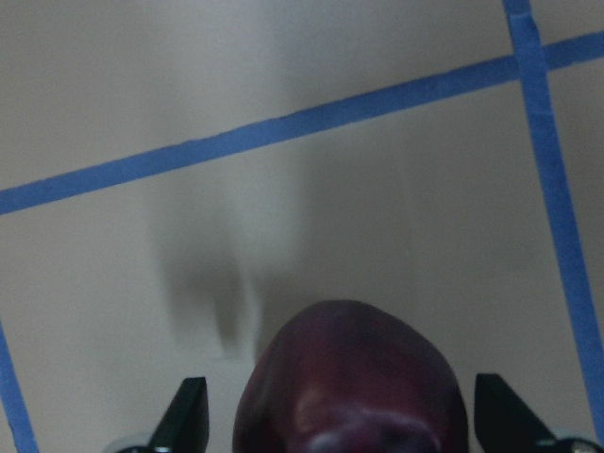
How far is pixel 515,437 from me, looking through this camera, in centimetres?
Pixel 515,437 sits about 11.7 centimetres away.
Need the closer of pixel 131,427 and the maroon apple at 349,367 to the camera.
Looks like the maroon apple at 349,367.
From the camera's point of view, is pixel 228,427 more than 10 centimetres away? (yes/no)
yes
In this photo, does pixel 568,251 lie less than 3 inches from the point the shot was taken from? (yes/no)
no
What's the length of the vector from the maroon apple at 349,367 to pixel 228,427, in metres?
It comes to 0.073 metres.
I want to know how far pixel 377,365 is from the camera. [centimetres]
Roughly 14.3 centimetres.
